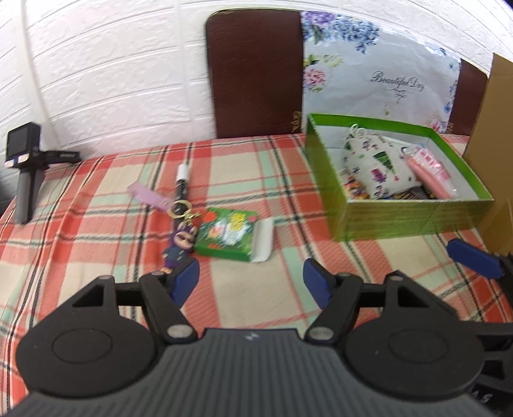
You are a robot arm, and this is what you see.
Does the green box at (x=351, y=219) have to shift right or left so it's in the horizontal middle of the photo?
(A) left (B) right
A
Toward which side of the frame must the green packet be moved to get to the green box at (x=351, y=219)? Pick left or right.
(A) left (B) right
B
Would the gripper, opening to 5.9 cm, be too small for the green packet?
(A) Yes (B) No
A
